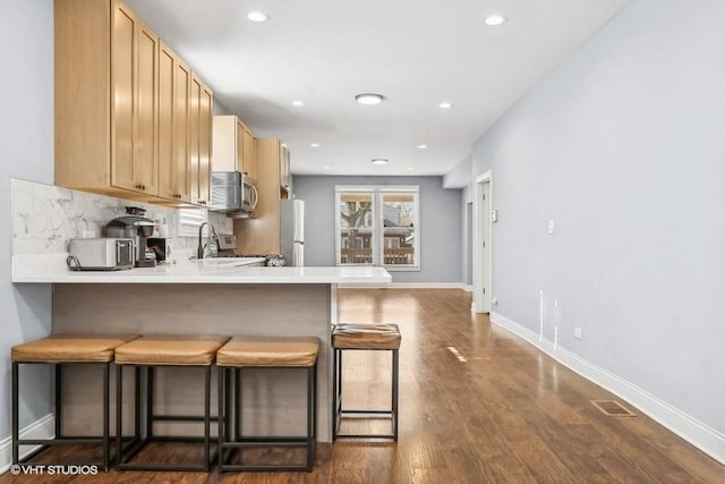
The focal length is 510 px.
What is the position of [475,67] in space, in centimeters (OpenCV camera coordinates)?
(103, -160, 466)

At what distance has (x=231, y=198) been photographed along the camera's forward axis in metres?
5.10

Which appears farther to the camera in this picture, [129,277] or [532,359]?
[532,359]

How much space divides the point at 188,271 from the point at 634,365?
2.87 m

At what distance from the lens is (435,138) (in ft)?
25.5

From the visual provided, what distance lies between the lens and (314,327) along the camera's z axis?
271cm

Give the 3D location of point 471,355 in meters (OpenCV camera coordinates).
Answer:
(1.04, 1.08, 4.85)

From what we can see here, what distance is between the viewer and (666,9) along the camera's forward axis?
3.04 metres

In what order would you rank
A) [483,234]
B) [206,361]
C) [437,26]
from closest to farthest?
[206,361]
[437,26]
[483,234]

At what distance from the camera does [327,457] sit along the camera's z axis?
2.53 meters

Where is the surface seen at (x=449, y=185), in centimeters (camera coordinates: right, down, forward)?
(192, -126, 1130)

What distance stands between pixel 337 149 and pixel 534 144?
402 cm

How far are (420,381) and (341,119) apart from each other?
382cm

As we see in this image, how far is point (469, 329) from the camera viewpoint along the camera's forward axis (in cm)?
633

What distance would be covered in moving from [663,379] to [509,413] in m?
0.93

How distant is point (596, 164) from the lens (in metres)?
3.90

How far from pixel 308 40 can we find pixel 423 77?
1358 mm

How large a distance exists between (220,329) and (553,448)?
1857 mm

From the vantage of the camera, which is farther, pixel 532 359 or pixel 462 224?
pixel 462 224

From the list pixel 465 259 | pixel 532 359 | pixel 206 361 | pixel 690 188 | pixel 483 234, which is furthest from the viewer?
pixel 465 259

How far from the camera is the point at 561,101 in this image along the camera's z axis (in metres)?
4.59

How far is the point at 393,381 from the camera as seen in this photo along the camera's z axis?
2762 millimetres
